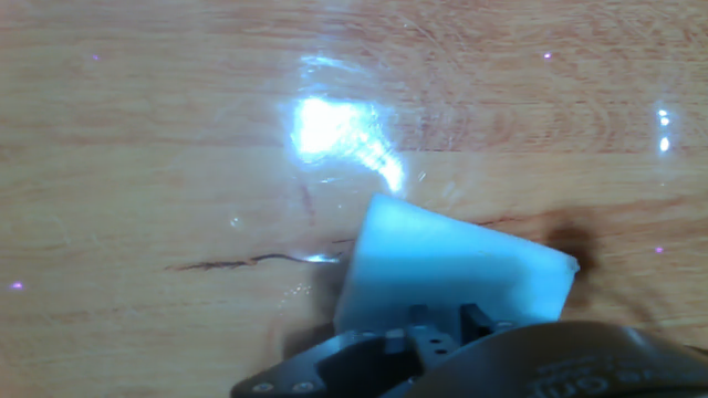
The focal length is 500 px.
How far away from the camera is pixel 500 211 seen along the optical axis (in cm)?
24.7

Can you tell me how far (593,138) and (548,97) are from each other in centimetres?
3.0

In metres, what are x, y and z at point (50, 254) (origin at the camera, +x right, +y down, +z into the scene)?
(-0.148, 0.026, 0.239)

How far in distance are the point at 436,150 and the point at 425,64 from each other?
0.042 meters

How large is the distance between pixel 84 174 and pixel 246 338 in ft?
0.360

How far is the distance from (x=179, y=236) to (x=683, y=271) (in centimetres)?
24.9

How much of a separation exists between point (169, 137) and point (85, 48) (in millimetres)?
57

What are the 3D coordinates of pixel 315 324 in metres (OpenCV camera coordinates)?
(-0.022, 0.060, 0.244)

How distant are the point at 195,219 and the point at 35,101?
0.093m

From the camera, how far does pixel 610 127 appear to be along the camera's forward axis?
0.813 feet

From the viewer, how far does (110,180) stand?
0.239 metres

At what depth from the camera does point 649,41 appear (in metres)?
0.248

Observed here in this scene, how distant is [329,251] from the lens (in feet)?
0.799

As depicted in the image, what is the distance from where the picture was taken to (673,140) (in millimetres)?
249

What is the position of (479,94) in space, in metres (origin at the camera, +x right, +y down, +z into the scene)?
(0.058, -0.052, 0.245)

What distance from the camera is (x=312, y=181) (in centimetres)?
24.3

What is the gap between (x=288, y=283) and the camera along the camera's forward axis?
0.243 meters

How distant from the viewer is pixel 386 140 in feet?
0.800
